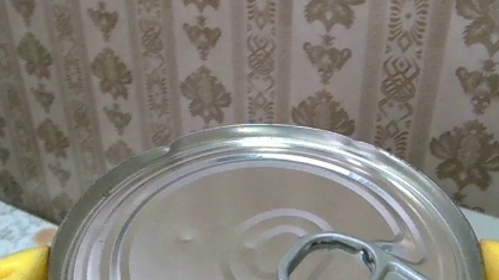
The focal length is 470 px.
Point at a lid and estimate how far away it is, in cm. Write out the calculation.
Position in the image: (174, 250)
Opposite edges: (51, 253), (479, 253)
Apparent size = 479 - 51 = 428 px
Physical size: about 8.2 cm
Distance = focal length * physical size / apparent size = 470 * 8.2 / 428 = 9.0 cm
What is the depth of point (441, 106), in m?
0.418
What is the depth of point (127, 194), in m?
0.103
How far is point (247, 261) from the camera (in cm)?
9.2
